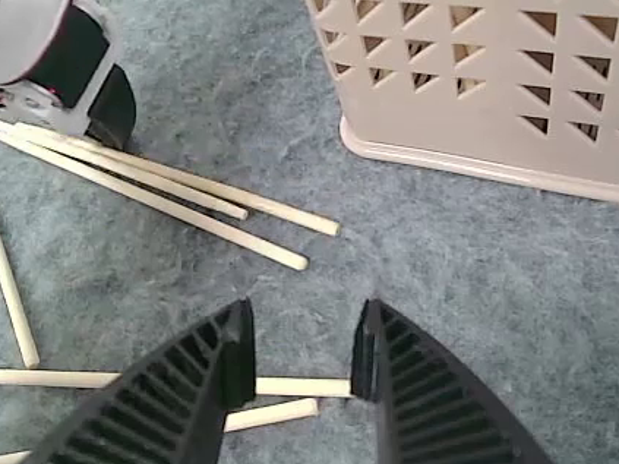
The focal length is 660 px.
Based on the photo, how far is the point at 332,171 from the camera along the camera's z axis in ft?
0.924

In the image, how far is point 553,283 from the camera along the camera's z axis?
9.16 inches

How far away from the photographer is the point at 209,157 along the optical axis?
0.995 feet

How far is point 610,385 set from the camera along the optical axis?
212 millimetres

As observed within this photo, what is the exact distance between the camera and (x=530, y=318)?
228 millimetres

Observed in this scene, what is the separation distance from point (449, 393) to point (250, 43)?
0.267 m

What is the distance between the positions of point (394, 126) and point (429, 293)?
6.6 centimetres

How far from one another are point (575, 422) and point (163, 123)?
0.223m

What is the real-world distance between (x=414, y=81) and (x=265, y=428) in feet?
0.431

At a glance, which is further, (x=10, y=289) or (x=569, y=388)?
(x=10, y=289)

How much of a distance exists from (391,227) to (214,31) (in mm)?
163

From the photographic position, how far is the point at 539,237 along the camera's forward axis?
0.243 meters

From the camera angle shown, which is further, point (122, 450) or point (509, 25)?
point (509, 25)

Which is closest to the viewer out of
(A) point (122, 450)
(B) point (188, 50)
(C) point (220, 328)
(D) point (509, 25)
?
(A) point (122, 450)

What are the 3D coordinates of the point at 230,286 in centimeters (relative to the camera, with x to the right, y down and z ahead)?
(-3.2, 2.2, 26.4)

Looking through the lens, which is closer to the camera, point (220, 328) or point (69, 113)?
point (220, 328)

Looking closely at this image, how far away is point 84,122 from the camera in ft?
0.820

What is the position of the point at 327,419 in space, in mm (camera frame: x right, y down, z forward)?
(6, 63, 227)

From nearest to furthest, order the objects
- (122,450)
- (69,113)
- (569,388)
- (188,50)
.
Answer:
1. (122,450)
2. (569,388)
3. (69,113)
4. (188,50)

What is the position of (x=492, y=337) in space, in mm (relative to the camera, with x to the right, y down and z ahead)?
(62, 36, 228)

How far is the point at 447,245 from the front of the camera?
25.0 centimetres

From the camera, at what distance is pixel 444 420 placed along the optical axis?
0.335 ft
